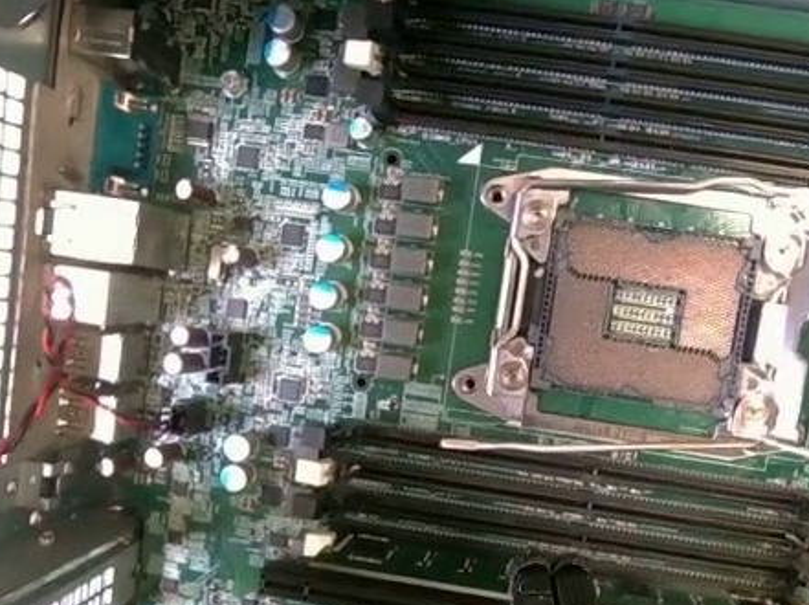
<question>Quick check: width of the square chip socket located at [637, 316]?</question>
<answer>5.9 cm</answer>
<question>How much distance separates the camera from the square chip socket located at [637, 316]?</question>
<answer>20.8 cm</answer>
